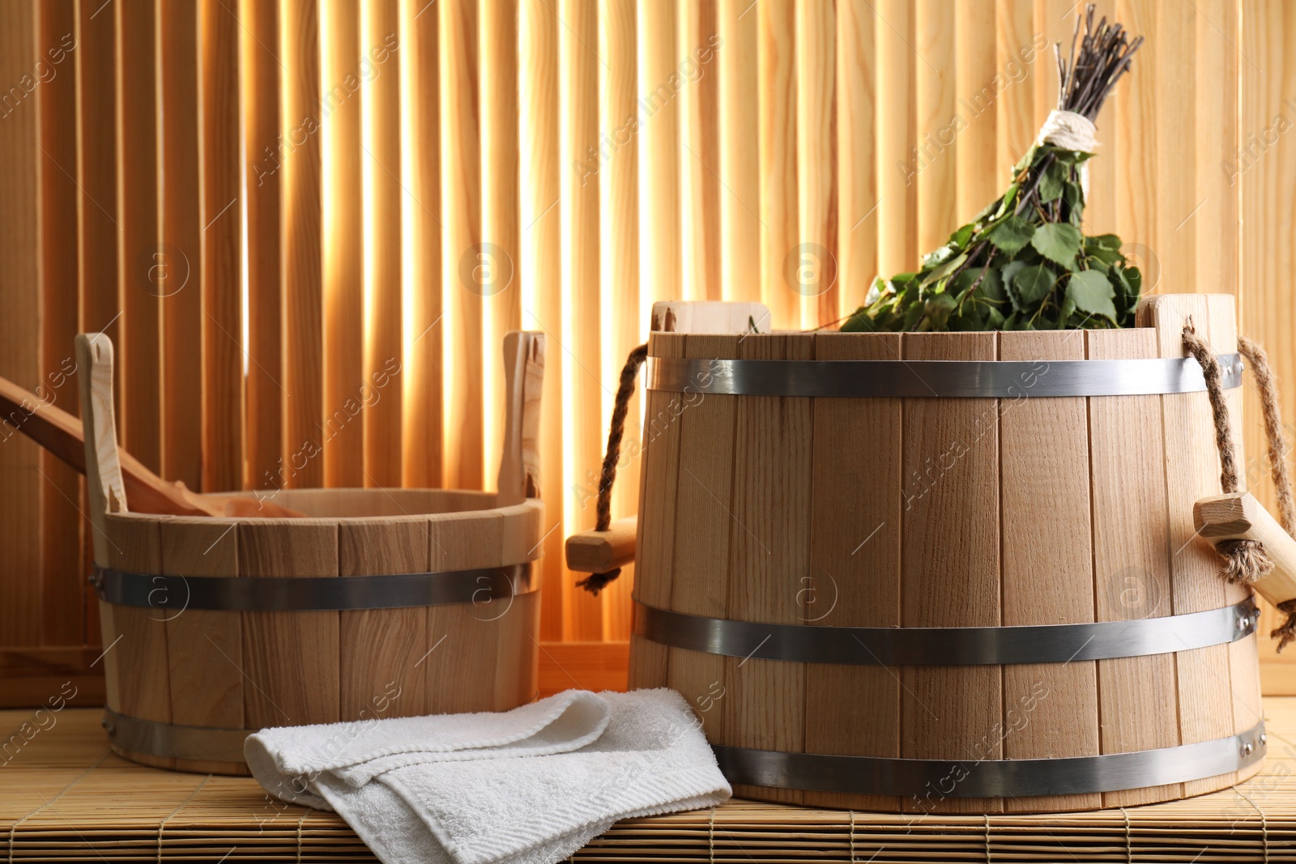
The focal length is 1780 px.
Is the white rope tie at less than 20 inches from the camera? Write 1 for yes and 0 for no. 0
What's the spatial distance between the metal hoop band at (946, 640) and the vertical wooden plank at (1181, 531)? 5.5 inches.
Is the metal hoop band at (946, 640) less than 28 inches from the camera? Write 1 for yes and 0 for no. 0
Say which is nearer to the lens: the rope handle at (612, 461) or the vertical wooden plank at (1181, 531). The vertical wooden plank.
